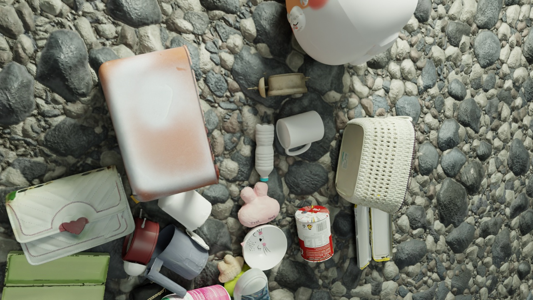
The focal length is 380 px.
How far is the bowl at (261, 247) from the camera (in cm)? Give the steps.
Opposite edges: (241, 244), (287, 244)
Physical size ≈ 11.4 cm
Apparent size = 287 - 241 = 46 px
Distance = focal length · physical size / apparent size = 380 · 11.4 / 46 = 94.2 cm
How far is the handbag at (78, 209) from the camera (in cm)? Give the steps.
Opposite edges: (13, 232), (127, 197)
Physical size ≈ 22.8 cm
Apparent size = √((127 - 13)² + (232 - 197)²) = 119 px
Distance = focal length · physical size / apparent size = 380 · 22.8 / 119 = 72.8 cm
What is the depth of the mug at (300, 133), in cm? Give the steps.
Opposite edges: (278, 140), (324, 127)
Physical size ≈ 11.5 cm
Apparent size = √((324 - 278)² + (140 - 127)²) = 48 px
Distance = focal length · physical size / apparent size = 380 · 11.5 / 48 = 91.0 cm
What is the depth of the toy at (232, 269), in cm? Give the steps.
Opposite edges: (242, 257), (224, 287)
Physical size ≈ 8.6 cm
Apparent size = √((242 - 224)² + (287 - 257)²) = 35 px
Distance = focal length · physical size / apparent size = 380 · 8.6 / 35 = 93.4 cm
